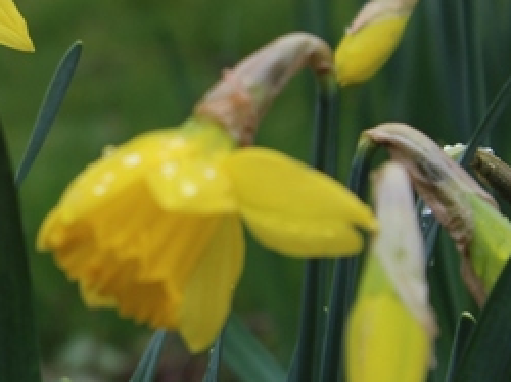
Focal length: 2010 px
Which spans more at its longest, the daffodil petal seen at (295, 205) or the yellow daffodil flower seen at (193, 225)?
The yellow daffodil flower.
